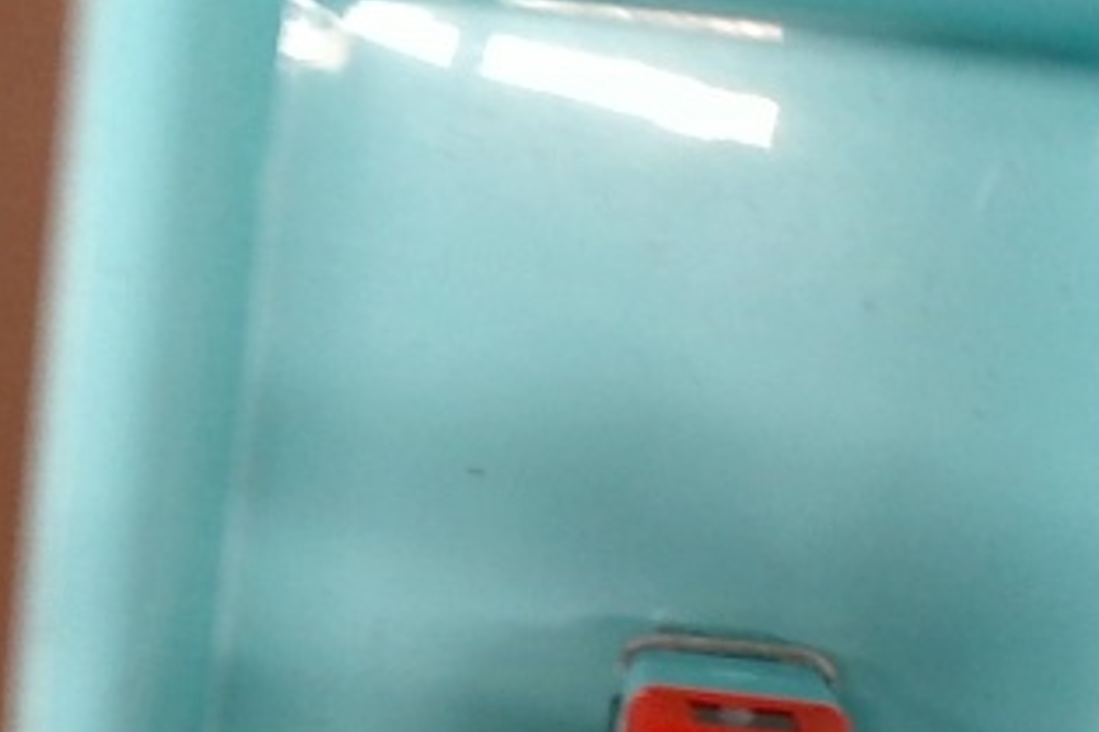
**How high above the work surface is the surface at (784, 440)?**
0.0cm

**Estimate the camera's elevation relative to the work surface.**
32.8cm

